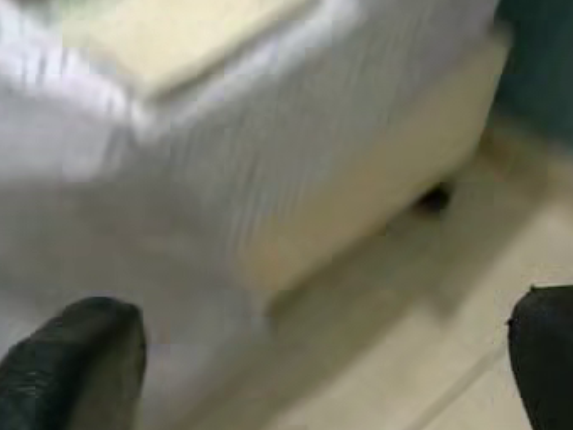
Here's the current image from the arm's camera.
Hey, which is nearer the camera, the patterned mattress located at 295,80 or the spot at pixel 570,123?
the patterned mattress located at 295,80
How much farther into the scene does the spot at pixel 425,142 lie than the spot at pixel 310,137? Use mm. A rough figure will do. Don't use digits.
two hundred two millimetres
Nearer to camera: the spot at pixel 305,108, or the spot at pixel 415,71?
the spot at pixel 305,108
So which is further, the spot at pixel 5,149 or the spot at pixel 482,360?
the spot at pixel 482,360
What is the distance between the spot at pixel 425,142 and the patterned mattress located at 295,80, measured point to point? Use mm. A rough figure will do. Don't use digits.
three hundred thirteen millimetres
